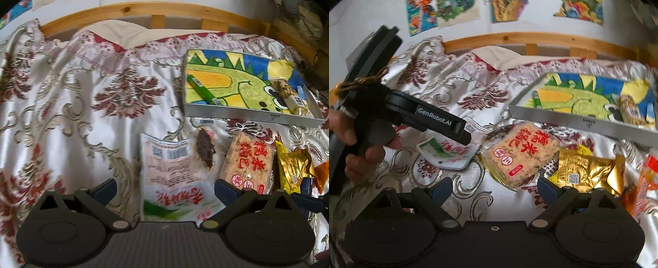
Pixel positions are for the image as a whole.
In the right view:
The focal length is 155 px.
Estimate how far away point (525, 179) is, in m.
0.202
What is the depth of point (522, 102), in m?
0.384
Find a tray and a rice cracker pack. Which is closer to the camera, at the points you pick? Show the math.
Tray: pixel (584, 122), depth: about 24.7 cm
Rice cracker pack: pixel (522, 152), depth: about 21.8 cm
Compare the depths: 21.8 < 24.7
Answer: rice cracker pack
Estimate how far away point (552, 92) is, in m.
0.413
